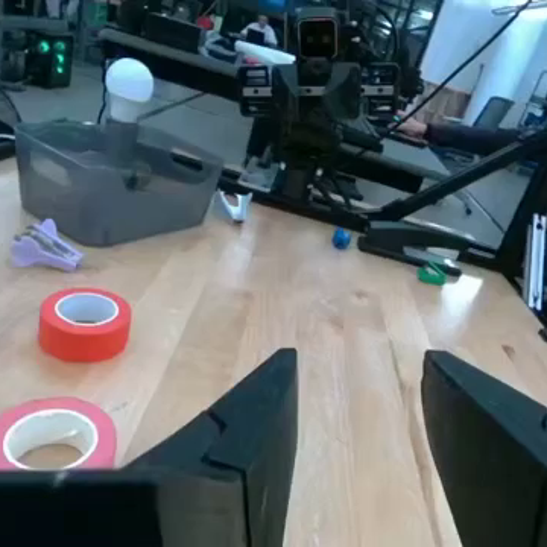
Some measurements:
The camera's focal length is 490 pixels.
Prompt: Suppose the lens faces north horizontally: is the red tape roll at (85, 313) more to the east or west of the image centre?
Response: West.

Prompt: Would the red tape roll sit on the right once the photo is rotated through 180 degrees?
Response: Yes.

